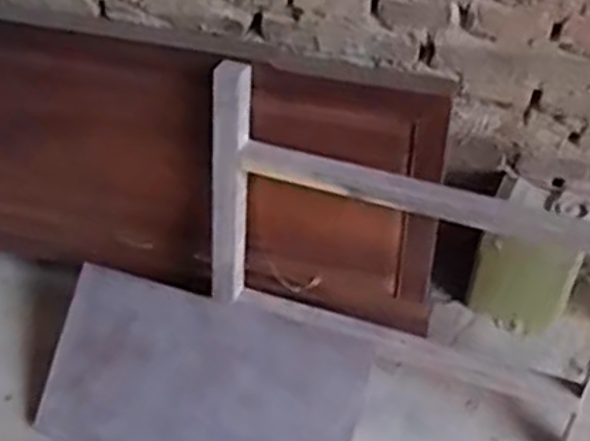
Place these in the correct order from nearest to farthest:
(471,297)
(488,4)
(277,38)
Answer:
(488,4)
(277,38)
(471,297)

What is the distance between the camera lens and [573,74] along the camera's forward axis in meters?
1.201

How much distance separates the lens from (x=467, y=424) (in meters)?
1.380

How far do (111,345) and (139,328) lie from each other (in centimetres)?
5.7

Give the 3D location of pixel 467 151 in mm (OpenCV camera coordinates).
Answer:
(284, -114, 1387)

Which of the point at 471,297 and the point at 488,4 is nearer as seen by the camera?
the point at 488,4

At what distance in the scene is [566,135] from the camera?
130.7 cm

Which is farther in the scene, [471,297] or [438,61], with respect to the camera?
[471,297]

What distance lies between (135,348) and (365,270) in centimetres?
42.0

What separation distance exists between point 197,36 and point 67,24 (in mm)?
223

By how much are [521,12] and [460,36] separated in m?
0.095

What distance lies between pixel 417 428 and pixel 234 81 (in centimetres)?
65.1

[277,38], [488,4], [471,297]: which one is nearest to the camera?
[488,4]

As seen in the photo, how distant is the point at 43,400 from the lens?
144.5 cm

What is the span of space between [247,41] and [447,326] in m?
0.609

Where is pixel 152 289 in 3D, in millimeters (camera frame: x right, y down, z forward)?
(-247, 121, 1454)

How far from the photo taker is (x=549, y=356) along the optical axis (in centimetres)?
148.8

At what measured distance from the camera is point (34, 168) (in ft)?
5.277

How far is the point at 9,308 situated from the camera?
1614 mm

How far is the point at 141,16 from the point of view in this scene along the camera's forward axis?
4.415 feet

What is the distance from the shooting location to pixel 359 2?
1.209m

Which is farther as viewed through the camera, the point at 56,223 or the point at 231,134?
the point at 56,223

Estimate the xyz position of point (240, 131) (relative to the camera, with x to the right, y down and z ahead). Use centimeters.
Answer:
(-8.0, -13.1, 124.1)
